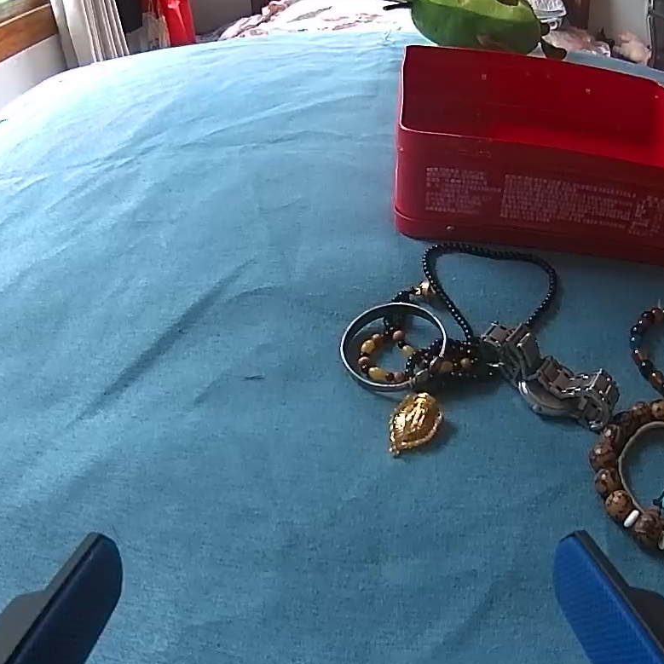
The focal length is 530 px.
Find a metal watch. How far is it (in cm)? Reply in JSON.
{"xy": [558, 378], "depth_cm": 22.0}
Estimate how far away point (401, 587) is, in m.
0.174
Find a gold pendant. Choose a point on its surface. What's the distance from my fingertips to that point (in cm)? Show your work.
Where the fingertips would meet: pixel (336, 533), depth ≈ 13.1 cm
Gold pendant: pixel (416, 424), depth ≈ 21.1 cm
Ahead = object depth − fingertip depth = 21.1 − 13.1 = 8.0 cm
Right of the fingertips ≈ 3.2 cm
Down from the fingertips ≈ -2.3 cm
Straight-line distance = √(ahead² + right² + down²) = √(8.0² + 3.2² + (-2.3)²) = 8.9 cm
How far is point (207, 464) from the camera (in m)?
0.209
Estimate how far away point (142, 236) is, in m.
0.314
